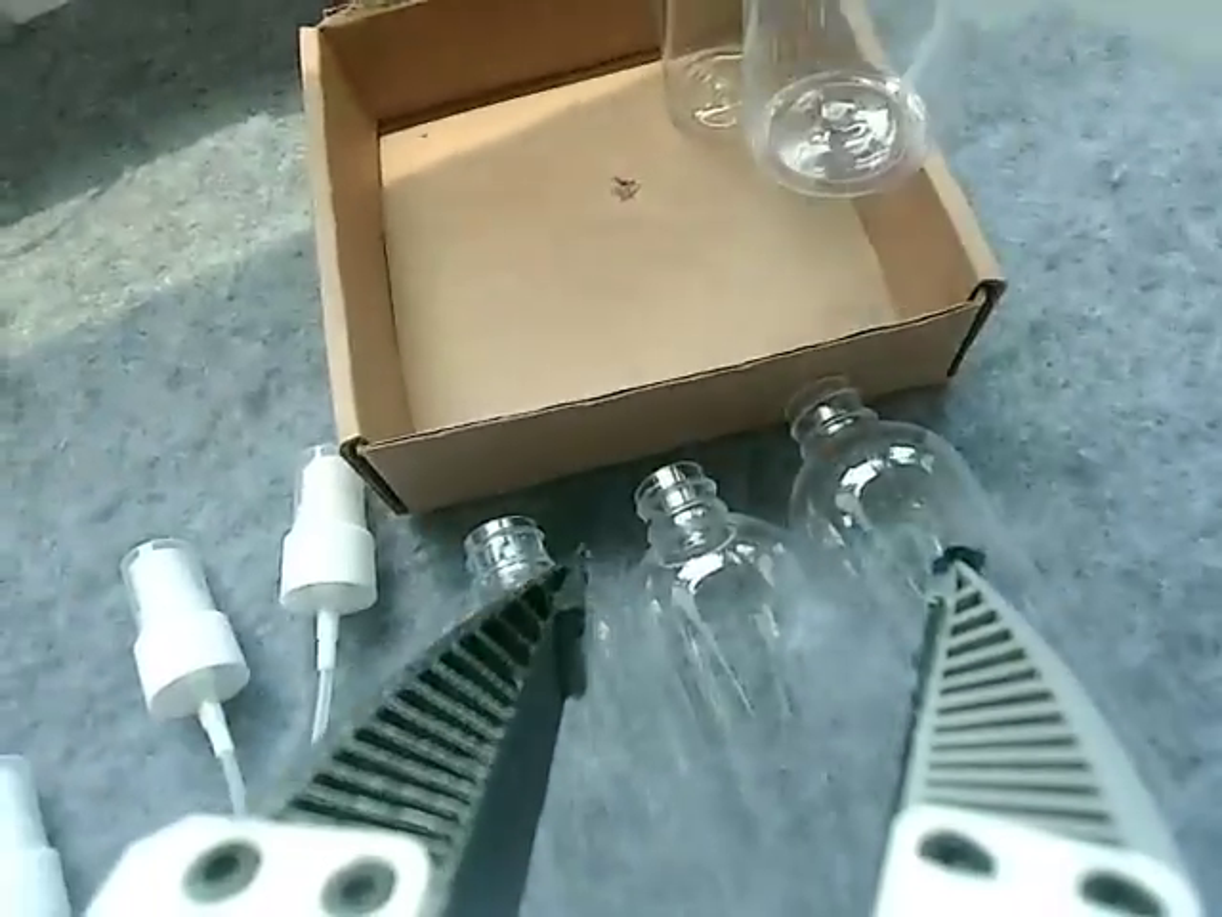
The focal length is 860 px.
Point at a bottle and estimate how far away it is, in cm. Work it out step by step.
Position in the image: (892, 488)
Edges: (790, 428), (1027, 603)
Size in pixels = sqrt((1027 - 790)**2 + (603 - 428)**2) = 295 px
Actual size ~ 6.7 cm
Depth = focal length * actual size / size in pixels = 860 * 6.7 / 295 = 19.5 cm
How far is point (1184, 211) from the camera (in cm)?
24.0
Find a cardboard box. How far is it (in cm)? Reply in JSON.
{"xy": [569, 285], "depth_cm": 25.3}
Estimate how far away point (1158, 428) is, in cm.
21.5
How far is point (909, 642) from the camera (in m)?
0.20
